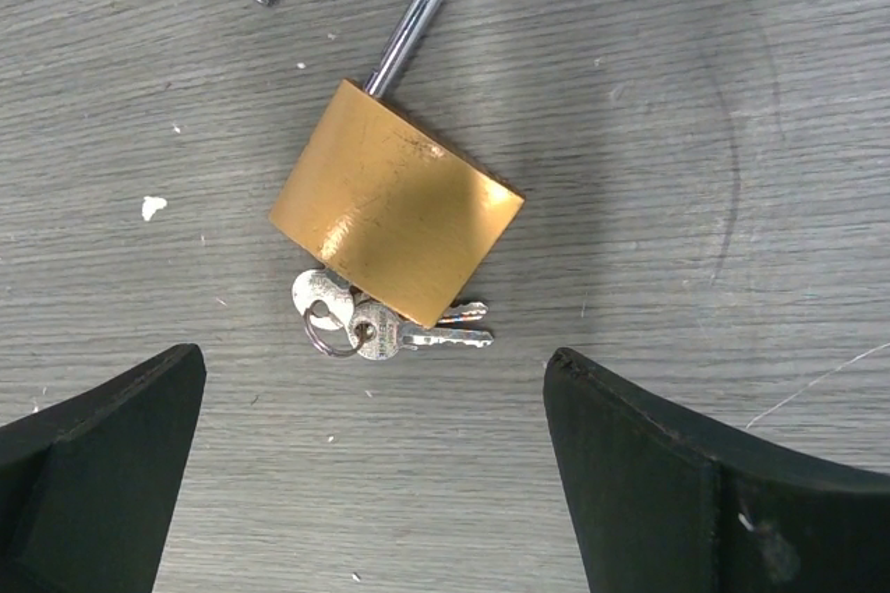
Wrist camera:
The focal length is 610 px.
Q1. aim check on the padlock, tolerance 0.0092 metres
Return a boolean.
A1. False

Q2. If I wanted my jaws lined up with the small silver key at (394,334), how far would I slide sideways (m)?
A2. Right: 0.007 metres.

